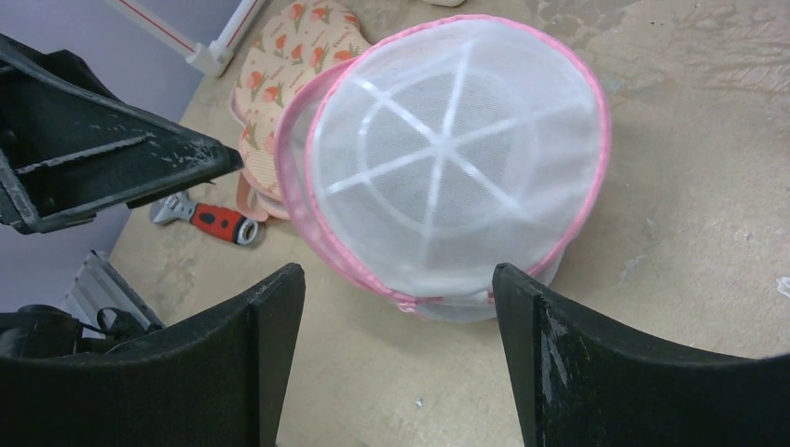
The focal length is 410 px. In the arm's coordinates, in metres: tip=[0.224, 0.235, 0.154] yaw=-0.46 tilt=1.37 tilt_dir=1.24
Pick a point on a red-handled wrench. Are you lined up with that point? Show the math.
Red-handled wrench: at (221, 221)
Spot straight below the gripper: (522, 333)
Offset right in the image ~ -0.317 m
Offset up in the image ~ 0.154 m
Image right, in the arm's axes = (cos(yaw), sin(yaw)) = (cos(-0.46), sin(-0.46)) = (0.896, -0.444)
Image up, in the arm's axes = (-sin(yaw), cos(yaw)) = (0.444, 0.896)
Move = offset right * image right + offset up * image up = -0.317 * (0.896, -0.444) + 0.154 * (0.444, 0.896) = (-0.216, 0.279) m
Target = tip + move = (0.224, 0.235) + (-0.216, 0.279) = (0.008, 0.514) m
Length of the move = sqrt((-0.216)**2 + 0.279**2) = 0.353 m
Lined up (within 0.02 m)? 0.353 >= 0.02, so no
